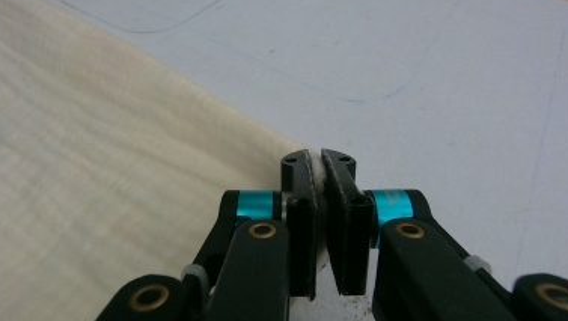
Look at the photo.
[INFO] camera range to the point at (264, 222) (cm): 7.3
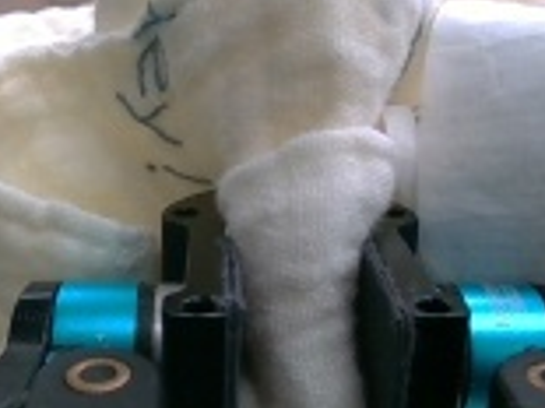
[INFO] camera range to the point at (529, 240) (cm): 10.0
